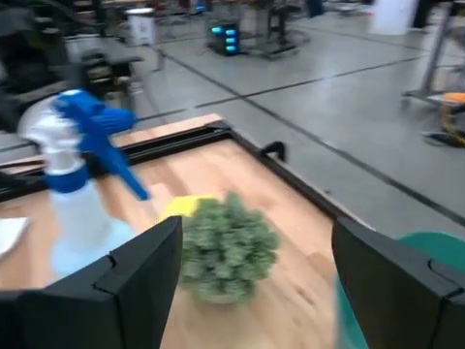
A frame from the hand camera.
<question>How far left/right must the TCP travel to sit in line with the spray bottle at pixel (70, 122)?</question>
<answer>137 mm left</answer>
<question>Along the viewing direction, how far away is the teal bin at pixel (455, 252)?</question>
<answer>369 mm</answer>
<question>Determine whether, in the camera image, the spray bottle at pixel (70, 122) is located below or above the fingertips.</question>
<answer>above</answer>
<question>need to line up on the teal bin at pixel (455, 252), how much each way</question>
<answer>257 mm right, then 159 mm down</answer>
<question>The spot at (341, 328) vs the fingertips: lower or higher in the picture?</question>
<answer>lower</answer>
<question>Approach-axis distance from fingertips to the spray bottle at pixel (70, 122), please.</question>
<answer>153 mm</answer>
